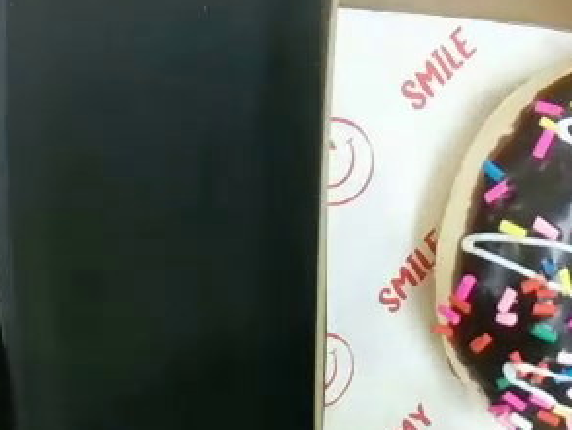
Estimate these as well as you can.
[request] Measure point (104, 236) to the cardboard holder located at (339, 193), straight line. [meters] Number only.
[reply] 0.050
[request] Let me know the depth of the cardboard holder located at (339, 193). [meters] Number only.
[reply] 0.146
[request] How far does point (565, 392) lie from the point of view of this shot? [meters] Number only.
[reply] 0.137
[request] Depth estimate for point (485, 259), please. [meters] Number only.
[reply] 0.136
